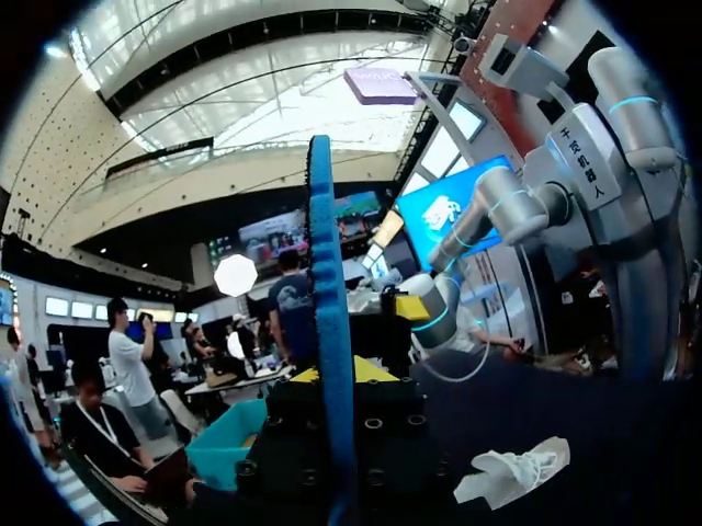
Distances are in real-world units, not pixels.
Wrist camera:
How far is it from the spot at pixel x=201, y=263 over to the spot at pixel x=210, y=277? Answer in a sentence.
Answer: The spot at pixel x=210, y=277 lies at a distance from the spot at pixel x=201, y=263 of about 52 cm.
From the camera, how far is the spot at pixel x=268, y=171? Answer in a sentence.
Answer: The image puts the spot at pixel x=268, y=171 at a depth of 498 cm.
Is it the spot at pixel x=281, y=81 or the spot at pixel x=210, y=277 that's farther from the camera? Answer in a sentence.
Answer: As for the spot at pixel x=281, y=81 and the spot at pixel x=210, y=277, the farther away is the spot at pixel x=210, y=277.
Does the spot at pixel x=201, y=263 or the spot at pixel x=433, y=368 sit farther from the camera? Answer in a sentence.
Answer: Looking at the spot at pixel x=201, y=263 and the spot at pixel x=433, y=368, the one further back is the spot at pixel x=201, y=263.
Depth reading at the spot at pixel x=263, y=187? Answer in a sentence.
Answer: The camera sees the spot at pixel x=263, y=187 at a depth of 507 cm.
